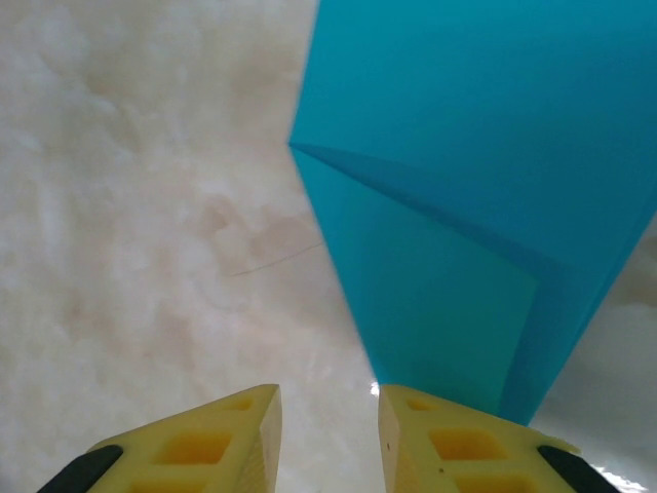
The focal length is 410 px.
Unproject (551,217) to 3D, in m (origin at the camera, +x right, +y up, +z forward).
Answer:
(0.051, 0.008, 0.091)

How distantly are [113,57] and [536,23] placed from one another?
164 mm

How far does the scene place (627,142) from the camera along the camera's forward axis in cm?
8.4

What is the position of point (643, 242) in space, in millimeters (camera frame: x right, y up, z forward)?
(69, 2, 88)

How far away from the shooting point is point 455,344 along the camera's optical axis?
4.04 inches

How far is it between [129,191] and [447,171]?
0.448 feet

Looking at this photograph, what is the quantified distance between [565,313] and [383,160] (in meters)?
0.058

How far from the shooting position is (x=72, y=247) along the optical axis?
20.0 cm

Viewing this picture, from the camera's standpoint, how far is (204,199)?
152mm

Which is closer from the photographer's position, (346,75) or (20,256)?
(346,75)

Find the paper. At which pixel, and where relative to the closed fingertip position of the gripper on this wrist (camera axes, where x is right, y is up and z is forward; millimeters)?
(462, 154), offset (32, 59, 6)

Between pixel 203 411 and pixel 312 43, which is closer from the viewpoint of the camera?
pixel 203 411

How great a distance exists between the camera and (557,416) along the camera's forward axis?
100mm

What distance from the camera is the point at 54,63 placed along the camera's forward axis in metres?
0.193

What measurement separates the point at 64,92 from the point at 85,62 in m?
0.022

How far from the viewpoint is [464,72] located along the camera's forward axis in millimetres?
98

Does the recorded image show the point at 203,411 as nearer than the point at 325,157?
Yes

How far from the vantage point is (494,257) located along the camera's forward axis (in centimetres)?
9.7
